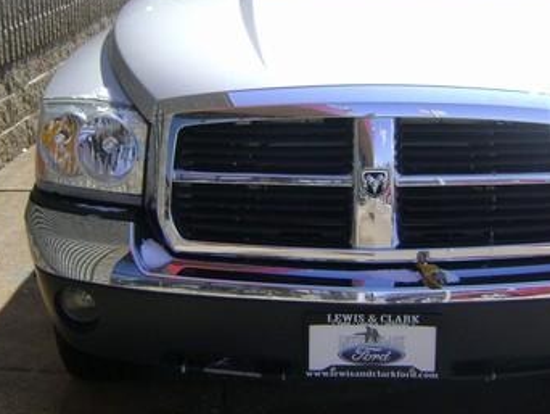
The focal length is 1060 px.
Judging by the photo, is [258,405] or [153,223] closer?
[153,223]

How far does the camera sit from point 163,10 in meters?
3.74

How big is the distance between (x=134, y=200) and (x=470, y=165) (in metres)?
0.95

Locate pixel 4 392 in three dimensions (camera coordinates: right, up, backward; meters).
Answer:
(-0.95, -0.65, -3.75)

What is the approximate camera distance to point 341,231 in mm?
2920

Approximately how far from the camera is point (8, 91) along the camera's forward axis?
6621 mm

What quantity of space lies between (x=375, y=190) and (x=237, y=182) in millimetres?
384

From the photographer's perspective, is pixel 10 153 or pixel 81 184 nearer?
pixel 81 184

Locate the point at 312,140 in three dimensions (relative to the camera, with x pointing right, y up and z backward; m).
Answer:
(0.10, 0.18, -2.90)

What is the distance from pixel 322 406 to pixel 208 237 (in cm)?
98

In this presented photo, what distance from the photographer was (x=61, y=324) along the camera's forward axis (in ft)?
10.3

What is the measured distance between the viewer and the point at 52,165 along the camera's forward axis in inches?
124

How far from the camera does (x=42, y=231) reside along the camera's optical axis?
3.09 metres

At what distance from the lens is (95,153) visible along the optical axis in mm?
3046

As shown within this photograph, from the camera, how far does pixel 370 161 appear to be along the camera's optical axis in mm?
2842

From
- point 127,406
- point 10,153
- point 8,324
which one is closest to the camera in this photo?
point 127,406

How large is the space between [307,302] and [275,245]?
0.20 m

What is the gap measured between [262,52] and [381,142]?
50 centimetres

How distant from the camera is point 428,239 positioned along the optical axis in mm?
2927

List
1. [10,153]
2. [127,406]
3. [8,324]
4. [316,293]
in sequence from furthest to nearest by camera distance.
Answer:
[10,153]
[8,324]
[127,406]
[316,293]

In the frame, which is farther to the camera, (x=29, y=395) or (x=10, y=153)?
(x=10, y=153)

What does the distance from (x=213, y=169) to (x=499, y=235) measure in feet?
2.68

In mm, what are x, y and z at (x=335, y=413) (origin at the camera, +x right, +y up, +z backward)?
(204, -694, -3611)
